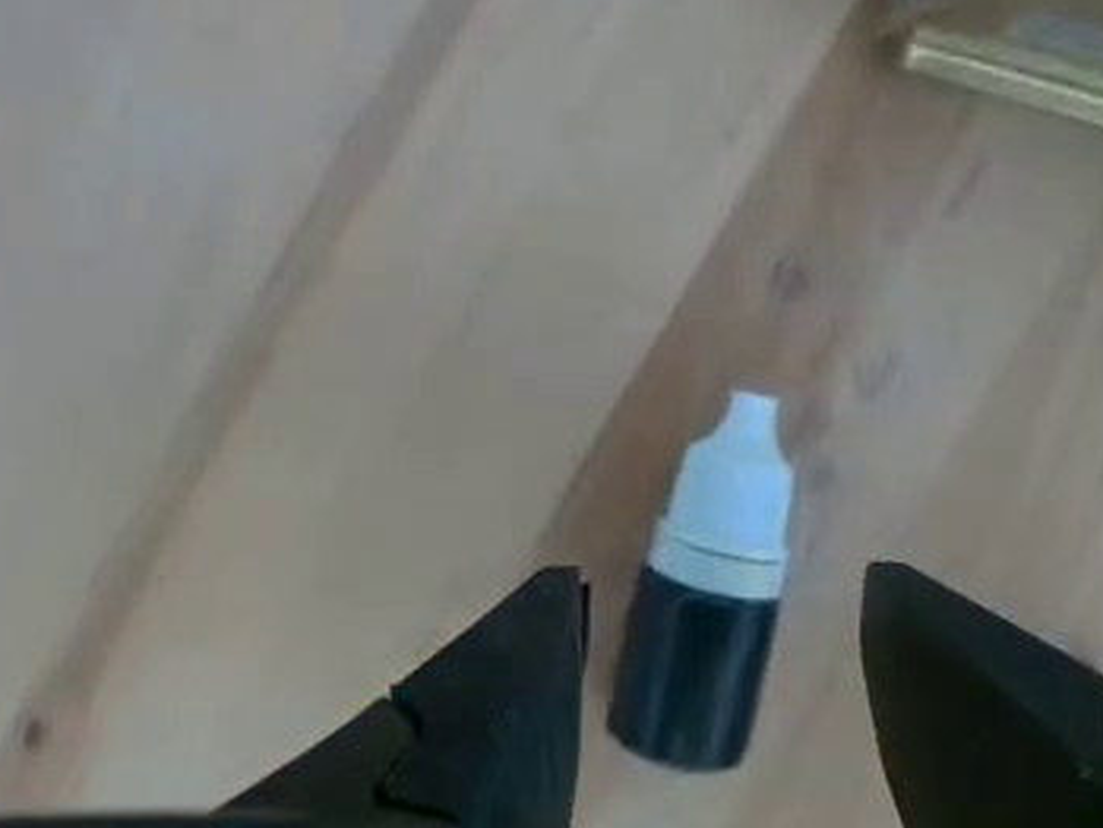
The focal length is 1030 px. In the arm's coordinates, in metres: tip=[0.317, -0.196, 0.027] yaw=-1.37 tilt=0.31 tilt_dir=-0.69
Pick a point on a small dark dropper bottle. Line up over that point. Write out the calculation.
Small dark dropper bottle: at (706, 630)
Spot straight below the gripper: (663, 549)
Error right in the image ≈ 0.004 m
Error up in the image ≈ -0.010 m
Image right, in the arm's axes = (cos(yaw), sin(yaw)) = (cos(-1.37), sin(-1.37)) = (0.199, -0.980)
Image up, in the arm's axes = (-sin(yaw), cos(yaw)) = (0.980, 0.199)
Move = error right × image right + error up × image up = 0.004 × (0.199, -0.980) + (-0.010) × (0.980, 0.199) = (-0.009, -0.006) m
Target = tip + move = (0.317, -0.196) + (-0.009, -0.006) = (0.308, -0.202) m
Length of the move = √((-0.009)² + (-0.006)²) = 0.011 m
Lined up already (within 0.02 m)? 0.011 < 0.02, so yes
